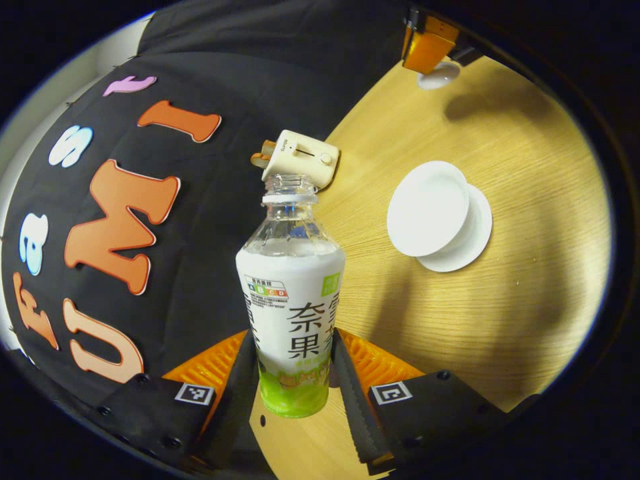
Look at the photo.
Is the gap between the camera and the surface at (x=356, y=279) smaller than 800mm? yes
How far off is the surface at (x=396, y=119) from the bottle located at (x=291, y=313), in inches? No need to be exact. 17in
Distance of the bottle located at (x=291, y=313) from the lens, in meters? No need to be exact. 0.10m
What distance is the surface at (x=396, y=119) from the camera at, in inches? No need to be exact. 13in
